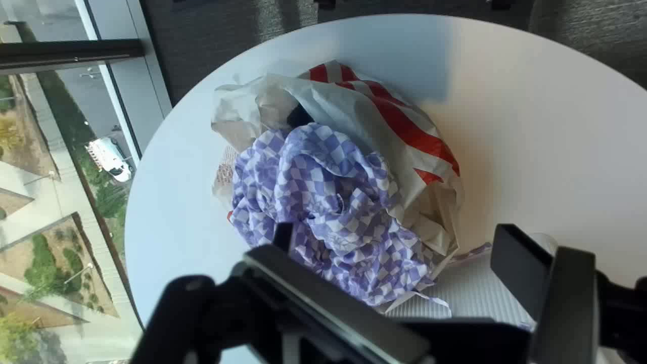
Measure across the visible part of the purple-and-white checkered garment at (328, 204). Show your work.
Real size ≈ 28.2 cm
Edge pixels: (236, 159), (431, 256)
Size in the image = √((431 - 236)² + (256 - 159)²) = 218 px
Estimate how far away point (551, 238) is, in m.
0.48
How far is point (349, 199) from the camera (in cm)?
38.4
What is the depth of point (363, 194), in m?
0.37
